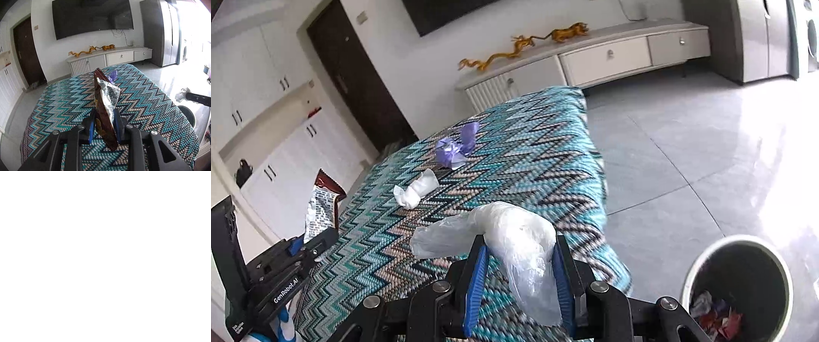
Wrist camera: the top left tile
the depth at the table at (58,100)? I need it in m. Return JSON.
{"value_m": 0.319}
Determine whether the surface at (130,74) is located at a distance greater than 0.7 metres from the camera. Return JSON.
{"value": false}
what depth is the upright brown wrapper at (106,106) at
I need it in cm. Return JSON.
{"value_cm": 9.1}
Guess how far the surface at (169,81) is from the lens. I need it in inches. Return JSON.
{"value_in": 43.7}
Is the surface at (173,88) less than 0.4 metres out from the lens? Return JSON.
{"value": false}
